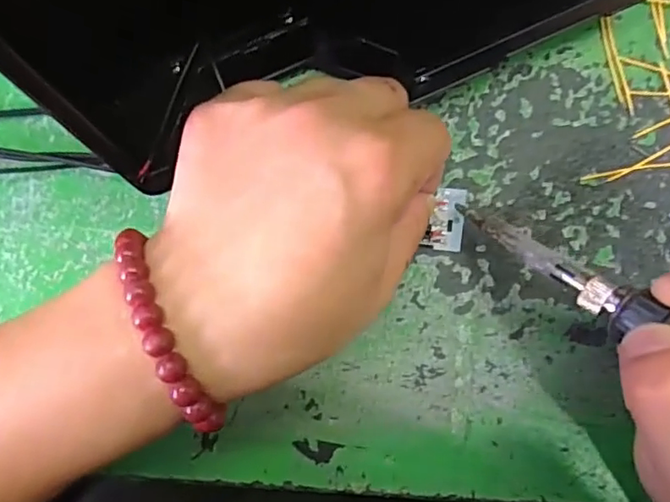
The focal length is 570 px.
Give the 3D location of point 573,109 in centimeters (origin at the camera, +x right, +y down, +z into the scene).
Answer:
(9.5, -5.6, 22.6)

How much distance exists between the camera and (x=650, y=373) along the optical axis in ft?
0.507

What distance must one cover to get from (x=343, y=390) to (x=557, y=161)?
0.126m

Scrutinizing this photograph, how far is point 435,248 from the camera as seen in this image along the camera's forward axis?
0.229 meters

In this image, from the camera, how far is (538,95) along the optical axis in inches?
8.87

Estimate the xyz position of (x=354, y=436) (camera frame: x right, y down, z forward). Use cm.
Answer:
(0.8, 7.6, 23.3)

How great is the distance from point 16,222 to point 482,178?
0.187m

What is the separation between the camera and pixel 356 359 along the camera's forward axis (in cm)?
23.2

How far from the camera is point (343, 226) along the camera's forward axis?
5.98 inches

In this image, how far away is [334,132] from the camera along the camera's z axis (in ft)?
0.503

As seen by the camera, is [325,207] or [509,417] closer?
[325,207]

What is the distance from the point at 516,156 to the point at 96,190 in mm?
168

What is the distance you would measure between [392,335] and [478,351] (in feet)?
0.116

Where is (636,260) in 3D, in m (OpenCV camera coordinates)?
(0.123, 0.004, 0.231)

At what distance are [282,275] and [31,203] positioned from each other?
5.21 inches

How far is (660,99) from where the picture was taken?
22.5cm

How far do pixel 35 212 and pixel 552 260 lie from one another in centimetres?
19.7

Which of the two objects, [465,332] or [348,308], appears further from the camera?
[465,332]

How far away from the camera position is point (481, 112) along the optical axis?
226 mm

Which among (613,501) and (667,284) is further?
(613,501)

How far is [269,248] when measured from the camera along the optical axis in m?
0.154
